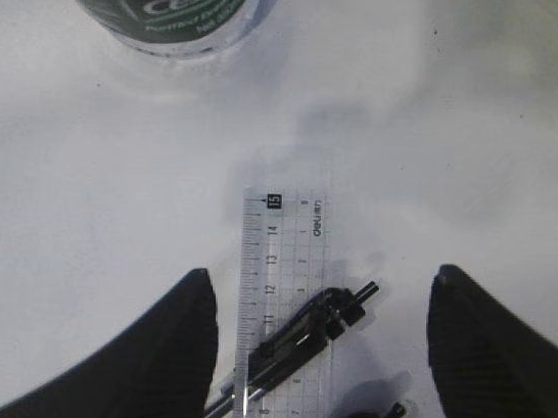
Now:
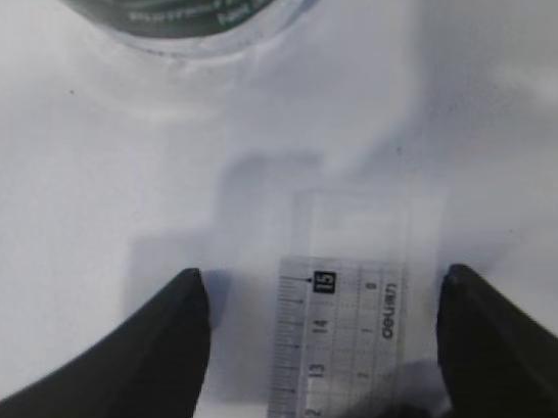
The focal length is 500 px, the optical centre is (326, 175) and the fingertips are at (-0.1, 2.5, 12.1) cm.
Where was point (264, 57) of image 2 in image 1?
[227, 59]
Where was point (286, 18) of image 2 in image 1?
[241, 30]
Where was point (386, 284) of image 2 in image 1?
[314, 201]
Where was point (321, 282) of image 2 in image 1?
[272, 201]
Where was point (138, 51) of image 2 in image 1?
[144, 54]
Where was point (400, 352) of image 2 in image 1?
[325, 244]
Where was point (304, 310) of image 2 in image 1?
[261, 220]
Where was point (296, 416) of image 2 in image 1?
[259, 290]
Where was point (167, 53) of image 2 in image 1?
[162, 54]
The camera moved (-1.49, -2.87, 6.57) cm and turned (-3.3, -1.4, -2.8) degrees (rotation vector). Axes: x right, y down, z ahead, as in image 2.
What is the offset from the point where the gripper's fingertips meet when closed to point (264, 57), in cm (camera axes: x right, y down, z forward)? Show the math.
In image 1: (227, 59)
Lens distortion: small
Corrected for the turn = (227, 59) rotated by (3.3, 1.4, 2.8) degrees = (245, 24)
Shift in y = 24 - 57 = -33 px
Pixels from centre = 24 - 175 = -151 px
Depth = (focal length * move down - pixels from centre * move ahead) / shift = (500 * (-2.87) - (-151) * 6.57) / (-33) = (-1435 - (-992.07)) / (-33) = -442.93 / (-33) = 13.4 cm
Right of the camera = (x - centre x) * depth / focal length = (264 - 326) * 13.4 / 500 = -1.7 cm
Down from the camera = (y - centre y) * depth / focal length = (57 - 175) * 13.4 / 500 = -3.2 cm
From the fingertips = (right, down, depth) - fingertips = (-1.7, -3.2, 13.4) - (-0.1, 2.5, 12.1) = (-1.6, -5.7, 1.3) cm
Would the fingertips close on that exact spot? no
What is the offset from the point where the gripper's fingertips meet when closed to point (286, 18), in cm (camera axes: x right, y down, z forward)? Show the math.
In image 1: (241, 30)
Lens distortion: small
Corrected for the turn = (241, 30) rotated by (3.3, 1.4, 2.8) degrees = (260, -5)
Shift in x = 260 - 286 = -26 px
Pixels from centre = 260 - 326 = -66 px
Depth = (focal length * move right - pixels from centre * move ahead) / shift = (500 * (-1.49) - (-66) * 6.57) / (-26) = (-745 - (-433.62)) / (-26) = -311.38 / (-26) = 12.0 cm
Right of the camera = (x - centre x) * depth / focal length = (286 - 326) * 12.0 / 500 = -1.0 cm
Down from the camera = (y - centre y) * depth / focal length = (18 - 175) * 12.0 / 500 = -3.8 cm
From the fingertips = (right, down, depth) - fingertips = (-1.0, -3.8, 12.0) - (-0.1, 2.5, 12.1) = (-0.9, -6.3, -0.1) cm
Would the fingertips close on that exact spot? no
